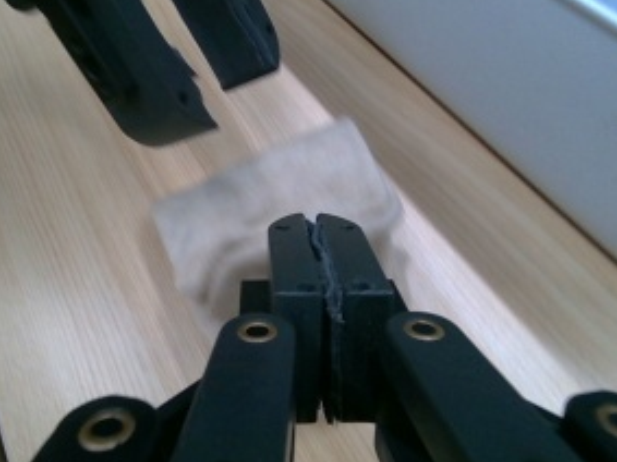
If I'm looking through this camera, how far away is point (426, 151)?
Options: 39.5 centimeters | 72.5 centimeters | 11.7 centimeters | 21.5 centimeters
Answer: 21.5 centimeters
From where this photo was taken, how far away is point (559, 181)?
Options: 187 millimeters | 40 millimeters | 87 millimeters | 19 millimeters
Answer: 187 millimeters
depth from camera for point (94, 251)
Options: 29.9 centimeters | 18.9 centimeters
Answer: 18.9 centimeters
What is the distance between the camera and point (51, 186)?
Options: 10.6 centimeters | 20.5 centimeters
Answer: 20.5 centimeters
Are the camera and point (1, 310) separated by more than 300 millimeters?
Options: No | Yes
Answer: No
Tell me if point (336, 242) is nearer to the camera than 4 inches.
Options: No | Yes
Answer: Yes
